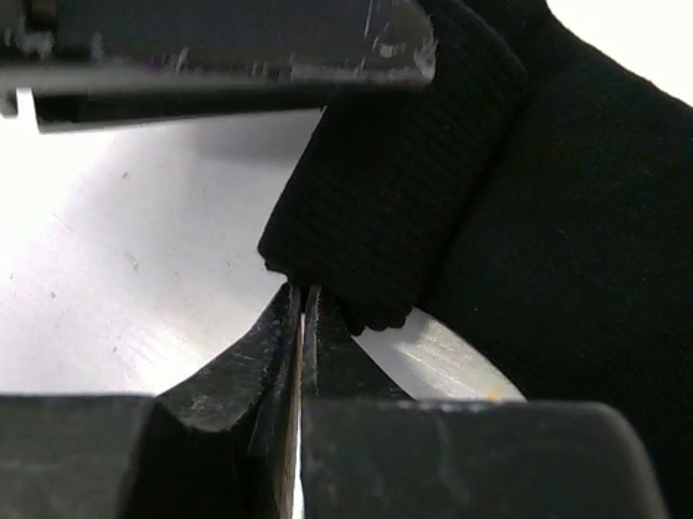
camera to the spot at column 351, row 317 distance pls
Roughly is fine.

Roughly 0.14m.

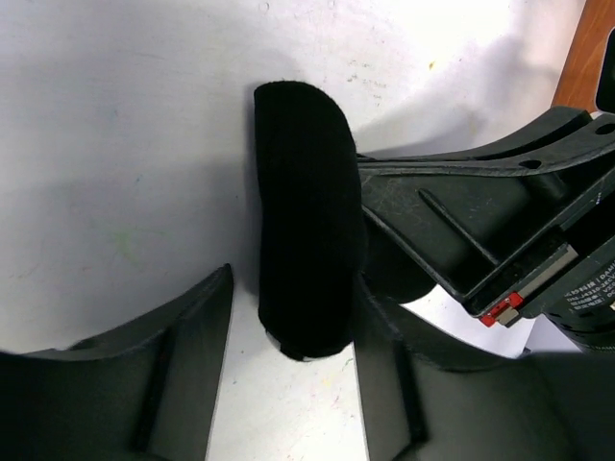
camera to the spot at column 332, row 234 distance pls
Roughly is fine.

Roughly 0.14m.

